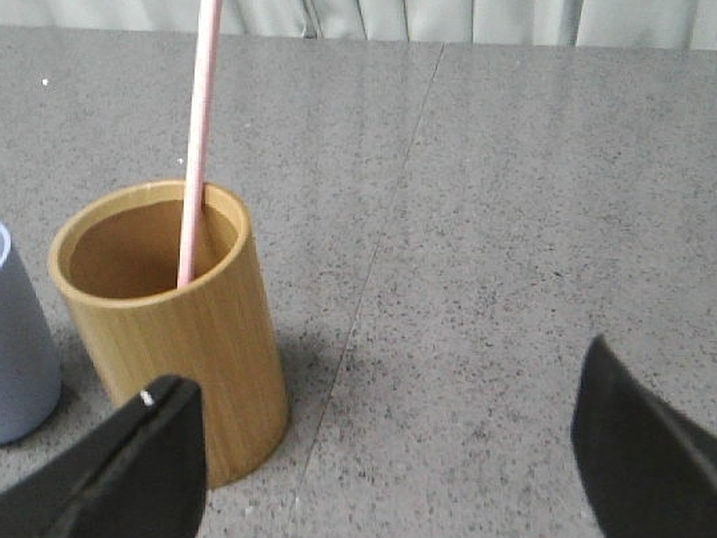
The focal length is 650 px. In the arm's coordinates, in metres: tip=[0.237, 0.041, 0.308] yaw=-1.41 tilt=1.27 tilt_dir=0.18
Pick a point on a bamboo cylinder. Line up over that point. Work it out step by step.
Bamboo cylinder: pixel (205, 332)
Going straight down, the gripper lands: below the image
Gap right in the image ≈ -0.079 m
Gap up in the image ≈ 0.114 m
Image right, in the arm's axes = (cos(yaw), sin(yaw)) = (cos(-1.41), sin(-1.41)) = (0.160, -0.987)
Image up, in the arm's axes = (-sin(yaw), cos(yaw)) = (0.987, 0.160)
Move = gap right × image right + gap up × image up = -0.079 × (0.160, -0.987) + 0.114 × (0.987, 0.160) = (0.100, 0.096) m
Target = tip + move = (0.237, 0.041) + (0.100, 0.096) = (0.337, 0.137) m
Length of the move = √(0.100² + 0.096²) = 0.139 m
Lined up already (within 0.02 m)? 0.139 ≥ 0.02, so no
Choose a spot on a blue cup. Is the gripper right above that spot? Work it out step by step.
Blue cup: pixel (4, 362)
Going straight down, the gripper lands: below the image
Gap right in the image ≈ -0.194 m
Gap up in the image ≈ 0.144 m
Image right, in the arm's axes = (cos(yaw), sin(yaw)) = (cos(-1.41), sin(-1.41)) = (0.160, -0.987)
Image up, in the arm's axes = (-sin(yaw), cos(yaw)) = (0.987, 0.160)
Move = gap right × image right + gap up × image up = -0.194 × (0.160, -0.987) + 0.144 × (0.987, 0.160) = (0.111, 0.215) m
Target = tip + move = (0.237, 0.041) + (0.111, 0.215) = (0.348, 0.256) m
Length of the move = √(0.111² + 0.215²) = 0.242 m
Lined up (within 0.02 m)? 0.242 ≥ 0.02, so no
